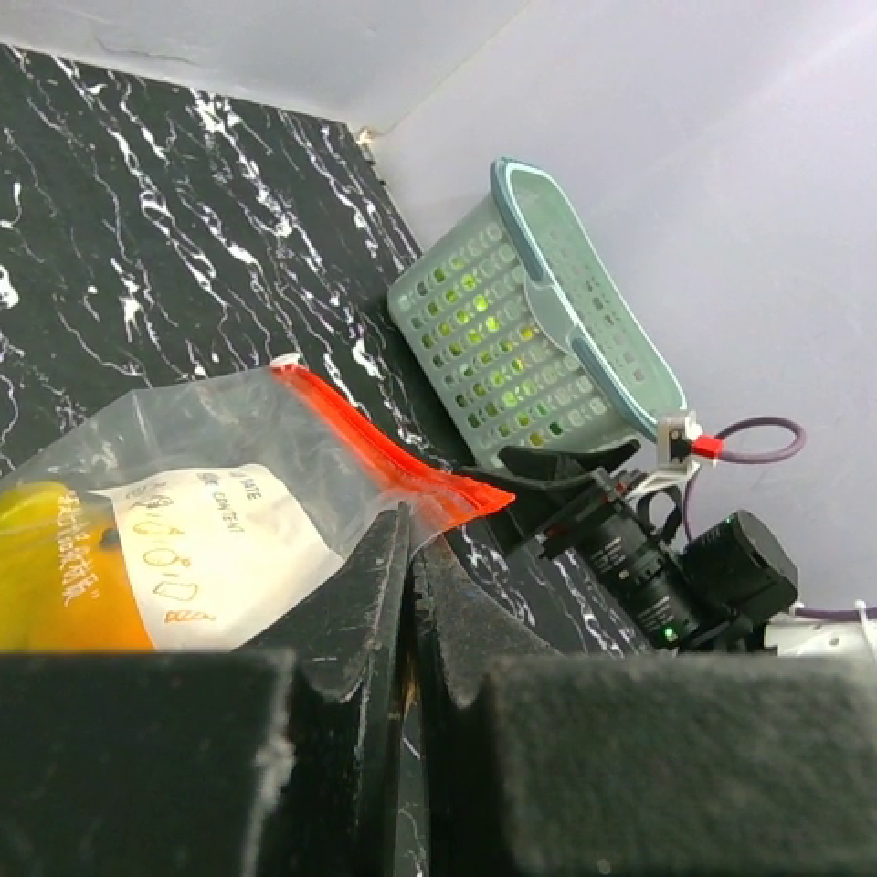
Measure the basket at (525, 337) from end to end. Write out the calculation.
True size ≈ 23.0 cm
Edge pixels: (458, 225), (594, 450)
Size in pixels = √((594 - 458)² + (450 - 225)²) = 263 px
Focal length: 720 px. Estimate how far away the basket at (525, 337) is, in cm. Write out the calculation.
Distance from the camera = focal length · true size / size in pixels = 720 · 23.0 / 263 = 63.0 cm
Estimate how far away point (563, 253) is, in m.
0.77
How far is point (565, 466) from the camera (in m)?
0.59
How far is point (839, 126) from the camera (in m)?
0.69
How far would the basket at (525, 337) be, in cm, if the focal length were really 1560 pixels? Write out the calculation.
Distance from the camera = focal length · true size / size in pixels = 1560 · 23.0 / 263 = 136.4 cm
